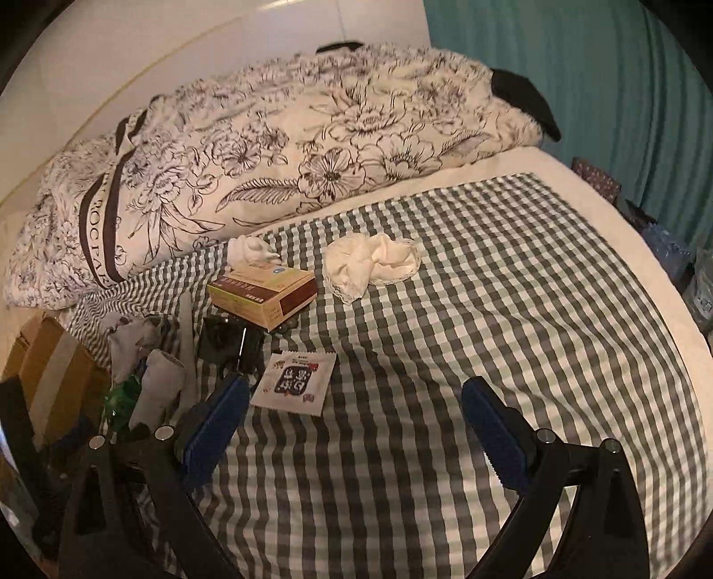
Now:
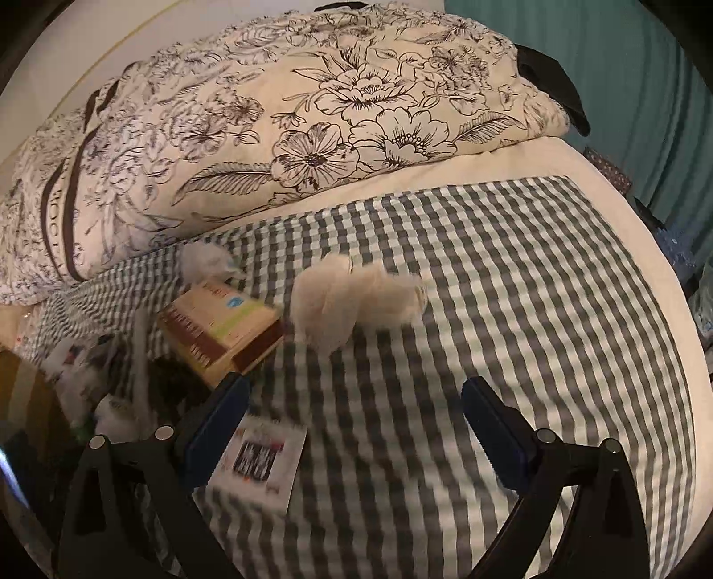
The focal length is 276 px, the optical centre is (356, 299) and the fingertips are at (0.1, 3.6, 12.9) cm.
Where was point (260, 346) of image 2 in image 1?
[299, 297]
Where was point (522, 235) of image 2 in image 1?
[493, 217]
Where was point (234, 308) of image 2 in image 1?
[278, 273]
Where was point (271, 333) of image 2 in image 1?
[307, 289]
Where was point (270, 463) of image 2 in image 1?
[306, 379]
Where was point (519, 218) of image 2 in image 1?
[490, 206]
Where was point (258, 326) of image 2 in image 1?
[299, 280]
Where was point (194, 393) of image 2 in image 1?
[247, 331]
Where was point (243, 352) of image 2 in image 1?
[288, 297]
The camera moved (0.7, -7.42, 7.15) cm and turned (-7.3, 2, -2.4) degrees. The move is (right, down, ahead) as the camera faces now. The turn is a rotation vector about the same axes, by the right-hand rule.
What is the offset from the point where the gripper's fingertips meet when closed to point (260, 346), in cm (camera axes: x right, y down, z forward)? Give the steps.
Same point in image 1: (299, 297)
Lens distortion: small
Corrected for the turn = (299, 297) rotated by (7.3, -2, 2.4) degrees = (289, 259)
Disparity in y = 259 - 346 = -87 px
Pixels from centre = 259 - 299 = -40 px
Depth = (focal length × move down - pixels from centre × move ahead) / disparity = (276 × (-7.42) - (-40) × 7.15) / (-87) = (-2047.92 - (-286)) / (-87) = -1761.92 / (-87) = 20.3 cm
Right of the camera ≈ -7.5 cm
Down from the camera ≈ 3.7 cm
From the fingertips = (right, down, depth) - fingertips = (-7.5, 3.7, 20.3) - (0.1, 3.6, 12.9) = (-7.6, 0.1, 7.4) cm
Between the fingers? no
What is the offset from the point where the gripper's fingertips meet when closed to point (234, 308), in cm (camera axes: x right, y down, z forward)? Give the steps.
Same point in image 1: (278, 273)
Lens distortion: small
Corrected for the turn = (278, 273) rotated by (7.3, -2, 2.4) degrees = (268, 233)
Disparity in y = 233 - 308 = -75 px
Pixels from centre = 233 - 299 = -66 px
Depth = (focal length × move down - pixels from centre × move ahead) / disparity = (276 × (-7.42) - (-66) × 7.15) / (-75) = (-2047.92 - (-471.9)) / (-75) = -1576.02 / (-75) = 21.0 cm
Right of the camera ≈ -10.0 cm
Down from the camera ≈ 0.8 cm
From the fingertips = (right, down, depth) - fingertips = (-10.0, 0.8, 21.0) - (0.1, 3.6, 12.9) = (-10.1, -2.8, 8.1) cm
Between the fingers? no
